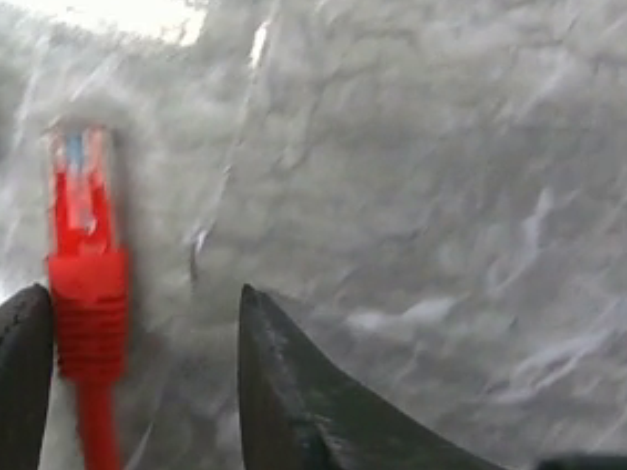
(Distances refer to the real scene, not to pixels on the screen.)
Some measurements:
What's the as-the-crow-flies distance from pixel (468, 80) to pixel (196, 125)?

4.6 cm

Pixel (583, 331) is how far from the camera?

15.7 cm

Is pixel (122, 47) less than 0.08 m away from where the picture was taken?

no

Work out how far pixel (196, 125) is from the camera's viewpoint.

14.8 cm

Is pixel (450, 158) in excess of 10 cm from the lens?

yes

